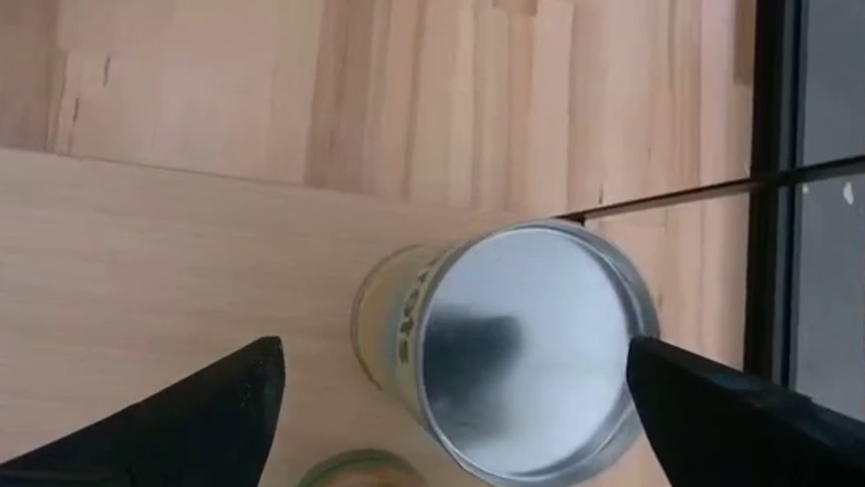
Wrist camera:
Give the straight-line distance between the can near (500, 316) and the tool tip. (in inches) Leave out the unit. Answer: 0.9
